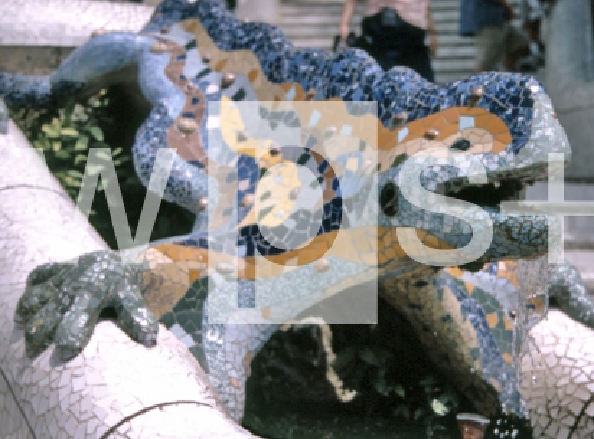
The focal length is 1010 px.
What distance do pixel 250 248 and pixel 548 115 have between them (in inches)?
49.9

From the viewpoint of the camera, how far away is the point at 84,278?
315 cm

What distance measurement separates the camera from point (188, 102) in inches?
178

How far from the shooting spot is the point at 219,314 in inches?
143

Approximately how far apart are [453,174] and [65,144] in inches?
95.6

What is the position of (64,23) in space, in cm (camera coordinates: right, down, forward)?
(-122, -102, 527)

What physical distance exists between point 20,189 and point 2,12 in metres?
1.72

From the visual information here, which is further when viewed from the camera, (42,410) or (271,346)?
(271,346)

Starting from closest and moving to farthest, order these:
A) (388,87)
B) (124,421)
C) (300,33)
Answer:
(124,421), (388,87), (300,33)

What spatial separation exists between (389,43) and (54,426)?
4121 millimetres

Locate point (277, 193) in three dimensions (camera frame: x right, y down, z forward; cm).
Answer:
(-8, -10, 389)

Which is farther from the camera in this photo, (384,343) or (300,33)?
(300,33)

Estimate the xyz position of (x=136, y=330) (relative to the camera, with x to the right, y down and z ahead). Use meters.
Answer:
(-0.50, 0.35, 3.16)

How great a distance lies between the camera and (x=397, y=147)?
343 cm

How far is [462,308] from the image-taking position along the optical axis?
3.98 metres

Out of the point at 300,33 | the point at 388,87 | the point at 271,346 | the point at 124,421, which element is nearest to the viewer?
the point at 124,421

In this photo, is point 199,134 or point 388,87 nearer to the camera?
point 388,87

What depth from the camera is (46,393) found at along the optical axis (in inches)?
119

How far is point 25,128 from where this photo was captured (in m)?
4.96

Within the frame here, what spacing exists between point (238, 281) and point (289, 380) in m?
0.75

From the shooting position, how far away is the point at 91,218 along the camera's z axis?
15.4 feet

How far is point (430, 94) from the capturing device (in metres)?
3.44

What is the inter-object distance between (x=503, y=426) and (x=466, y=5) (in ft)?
18.0
